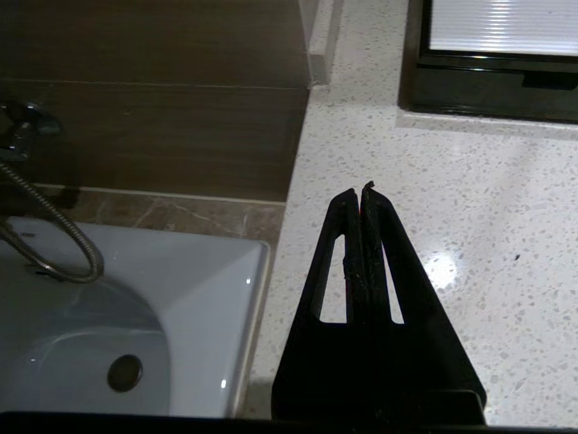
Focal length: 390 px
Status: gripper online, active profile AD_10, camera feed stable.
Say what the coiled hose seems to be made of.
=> The hose seems to be made of shiny metal.
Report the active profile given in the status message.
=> The active profile is AD_10.
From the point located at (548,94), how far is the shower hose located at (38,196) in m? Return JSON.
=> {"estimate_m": 0.534}
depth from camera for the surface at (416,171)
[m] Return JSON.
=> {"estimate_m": 0.330}
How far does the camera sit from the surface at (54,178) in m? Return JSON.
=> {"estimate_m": 0.693}
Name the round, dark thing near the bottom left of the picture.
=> A drain
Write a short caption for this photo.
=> A black gripper hovers over a pale speckled surface beside a white tub.
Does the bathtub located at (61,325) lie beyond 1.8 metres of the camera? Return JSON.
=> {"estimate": false}
